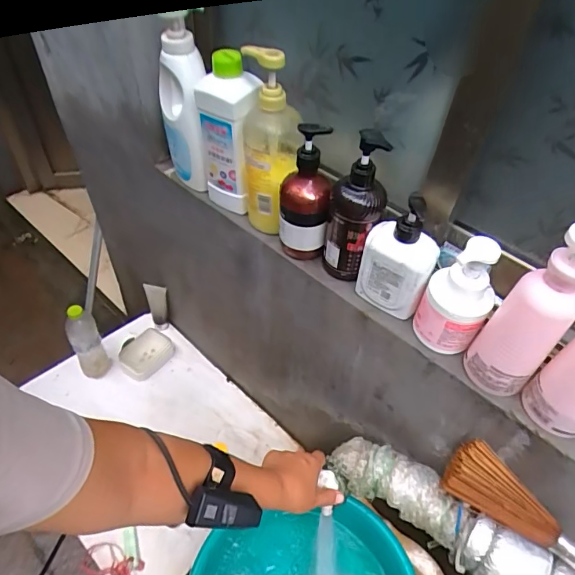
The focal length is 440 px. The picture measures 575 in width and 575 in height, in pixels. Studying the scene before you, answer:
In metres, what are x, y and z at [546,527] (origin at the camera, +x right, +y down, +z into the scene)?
(0.303, 0.281, 0.515)

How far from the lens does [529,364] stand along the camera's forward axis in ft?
1.620

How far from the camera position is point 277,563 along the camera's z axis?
0.731 metres

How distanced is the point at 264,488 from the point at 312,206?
0.356m

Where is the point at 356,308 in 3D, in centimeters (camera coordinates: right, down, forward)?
(9.6, 3.0, 61.7)

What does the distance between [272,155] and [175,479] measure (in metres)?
0.421

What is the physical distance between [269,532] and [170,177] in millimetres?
655

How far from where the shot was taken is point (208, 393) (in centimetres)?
109.9

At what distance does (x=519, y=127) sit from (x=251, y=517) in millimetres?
492

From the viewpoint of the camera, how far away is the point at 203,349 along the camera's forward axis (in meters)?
1.134

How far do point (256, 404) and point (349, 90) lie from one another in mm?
765

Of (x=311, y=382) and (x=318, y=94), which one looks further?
(x=311, y=382)

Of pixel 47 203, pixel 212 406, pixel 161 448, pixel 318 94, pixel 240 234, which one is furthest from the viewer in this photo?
pixel 47 203

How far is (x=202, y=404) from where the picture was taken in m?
1.082

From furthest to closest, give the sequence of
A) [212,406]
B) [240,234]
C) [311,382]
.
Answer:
[212,406]
[311,382]
[240,234]

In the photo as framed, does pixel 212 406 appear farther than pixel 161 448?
Yes

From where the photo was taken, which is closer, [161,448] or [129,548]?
[161,448]

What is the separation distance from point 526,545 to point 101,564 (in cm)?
73.1

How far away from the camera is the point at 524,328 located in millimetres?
465

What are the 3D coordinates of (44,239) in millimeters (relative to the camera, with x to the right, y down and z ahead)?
(-1040, -204, 1881)

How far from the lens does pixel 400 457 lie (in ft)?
2.159

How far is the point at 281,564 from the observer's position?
2.396 feet

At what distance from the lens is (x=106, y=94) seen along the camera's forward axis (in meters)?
0.808
